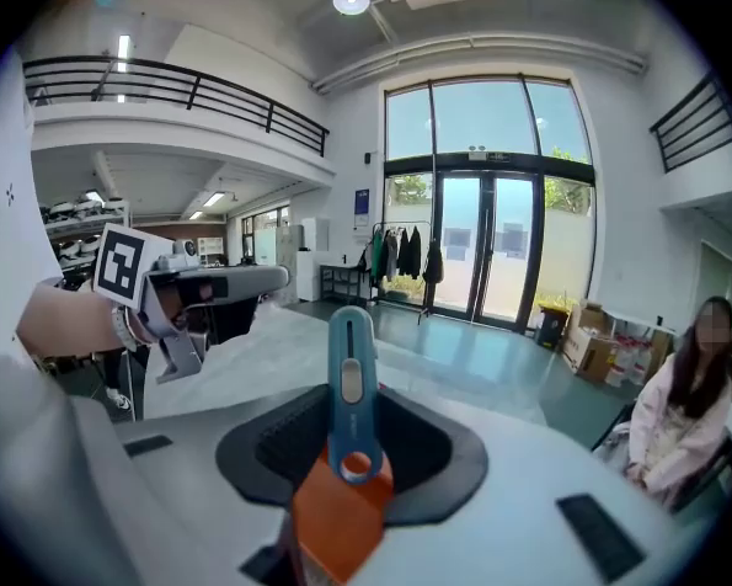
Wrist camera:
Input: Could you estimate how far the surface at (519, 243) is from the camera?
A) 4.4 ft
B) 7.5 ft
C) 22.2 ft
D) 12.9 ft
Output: B
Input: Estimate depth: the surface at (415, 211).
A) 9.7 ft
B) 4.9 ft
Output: A
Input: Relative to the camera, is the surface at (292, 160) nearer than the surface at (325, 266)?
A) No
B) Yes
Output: B
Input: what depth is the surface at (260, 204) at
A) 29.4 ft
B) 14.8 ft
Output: B
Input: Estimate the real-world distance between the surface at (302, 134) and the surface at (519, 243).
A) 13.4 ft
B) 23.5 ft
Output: A
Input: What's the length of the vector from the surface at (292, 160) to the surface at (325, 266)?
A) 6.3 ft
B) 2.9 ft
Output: A
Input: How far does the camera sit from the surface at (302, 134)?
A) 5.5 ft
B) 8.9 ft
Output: B
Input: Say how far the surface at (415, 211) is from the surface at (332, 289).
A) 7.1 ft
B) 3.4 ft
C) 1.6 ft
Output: A
